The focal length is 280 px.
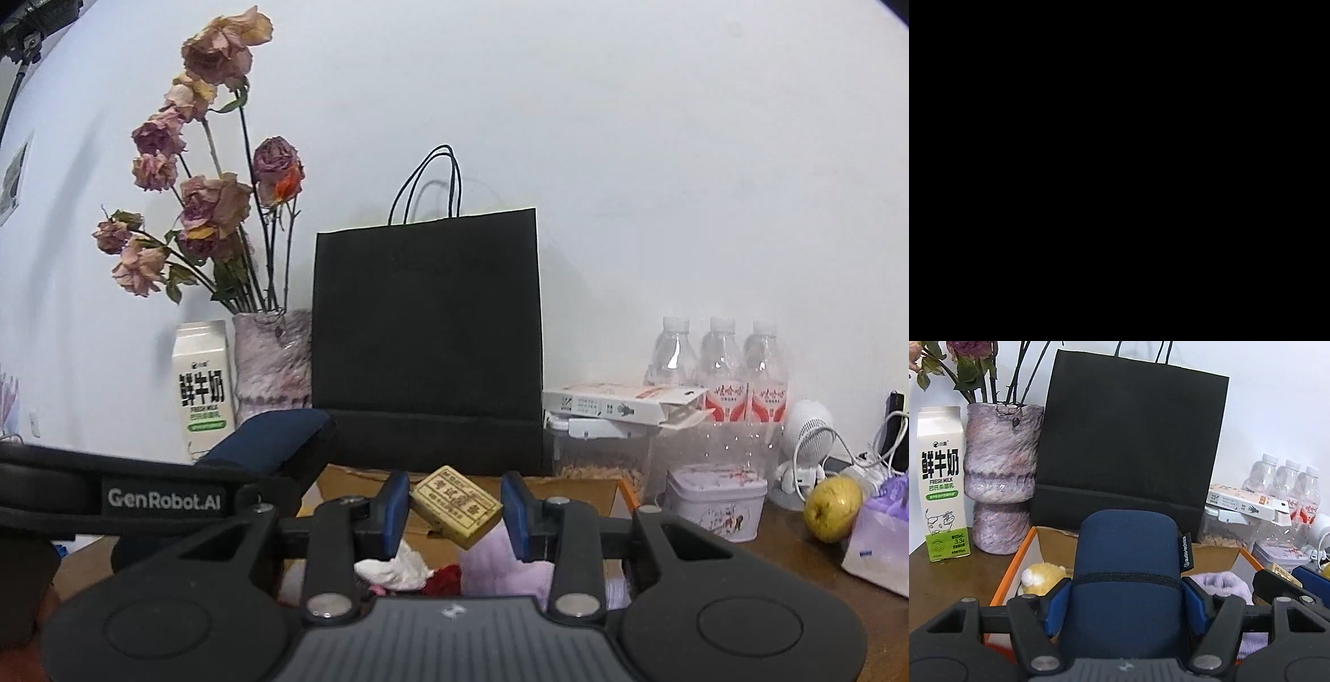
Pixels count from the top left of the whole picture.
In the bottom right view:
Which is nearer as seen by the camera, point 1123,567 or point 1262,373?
point 1123,567

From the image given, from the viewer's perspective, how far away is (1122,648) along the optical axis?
0.356 ft

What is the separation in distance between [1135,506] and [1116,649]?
0.30m

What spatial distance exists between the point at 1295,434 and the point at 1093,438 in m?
0.43

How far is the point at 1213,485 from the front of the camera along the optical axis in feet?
1.57

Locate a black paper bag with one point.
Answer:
[1132,447]

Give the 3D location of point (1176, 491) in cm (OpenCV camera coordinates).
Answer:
(8.3, -2.9, 39.4)

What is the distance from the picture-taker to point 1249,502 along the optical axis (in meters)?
0.40

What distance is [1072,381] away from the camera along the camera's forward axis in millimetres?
349

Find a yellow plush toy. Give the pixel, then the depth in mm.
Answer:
[1042, 574], 278 mm

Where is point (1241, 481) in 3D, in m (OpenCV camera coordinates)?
(0.243, -0.060, 0.515)

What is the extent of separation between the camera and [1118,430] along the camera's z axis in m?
0.37

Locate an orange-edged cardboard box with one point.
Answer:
[1010,575]

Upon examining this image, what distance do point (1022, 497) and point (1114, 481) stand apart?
140mm

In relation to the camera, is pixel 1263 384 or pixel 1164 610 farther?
pixel 1263 384

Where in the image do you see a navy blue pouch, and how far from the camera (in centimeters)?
[1128, 575], 13.4 centimeters

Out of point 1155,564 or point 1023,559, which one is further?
point 1023,559

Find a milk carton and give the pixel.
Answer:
[944, 487]

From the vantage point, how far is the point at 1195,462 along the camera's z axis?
37.9 centimetres

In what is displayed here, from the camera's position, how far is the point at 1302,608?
80mm

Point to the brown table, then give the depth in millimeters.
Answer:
(925, 601), 277 millimeters

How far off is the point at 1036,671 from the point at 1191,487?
1.197ft

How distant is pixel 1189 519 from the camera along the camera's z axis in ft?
1.33
